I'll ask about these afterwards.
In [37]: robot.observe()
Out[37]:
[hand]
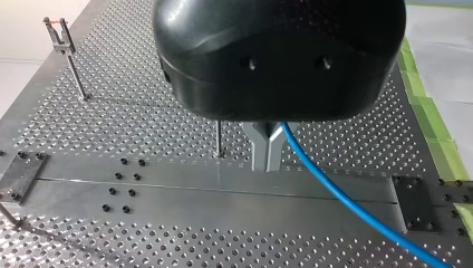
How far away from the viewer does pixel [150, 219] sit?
0.503 meters
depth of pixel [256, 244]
0.483 meters
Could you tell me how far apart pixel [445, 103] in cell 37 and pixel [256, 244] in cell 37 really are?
0.507 meters
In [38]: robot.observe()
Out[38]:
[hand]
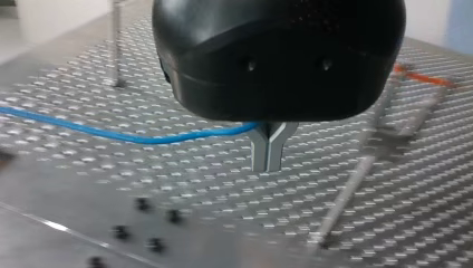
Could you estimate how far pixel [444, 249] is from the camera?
0.319 meters
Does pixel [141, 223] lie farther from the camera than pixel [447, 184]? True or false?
false
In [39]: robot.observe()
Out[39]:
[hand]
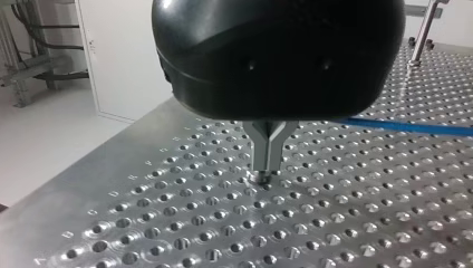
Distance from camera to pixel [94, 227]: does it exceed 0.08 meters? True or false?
true
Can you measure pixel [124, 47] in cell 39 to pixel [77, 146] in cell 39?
0.484 meters
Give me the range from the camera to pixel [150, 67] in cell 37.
0.754 meters
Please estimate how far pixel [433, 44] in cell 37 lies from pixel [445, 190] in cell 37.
0.466 meters
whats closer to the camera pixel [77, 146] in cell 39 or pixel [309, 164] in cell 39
pixel [309, 164] in cell 39
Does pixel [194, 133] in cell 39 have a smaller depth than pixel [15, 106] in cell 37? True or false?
true
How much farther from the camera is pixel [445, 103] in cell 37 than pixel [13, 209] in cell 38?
0.435 meters
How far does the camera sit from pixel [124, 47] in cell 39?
1.477 meters
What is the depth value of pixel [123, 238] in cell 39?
0.198 meters
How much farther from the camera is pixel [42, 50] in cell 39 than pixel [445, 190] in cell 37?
1.297 meters
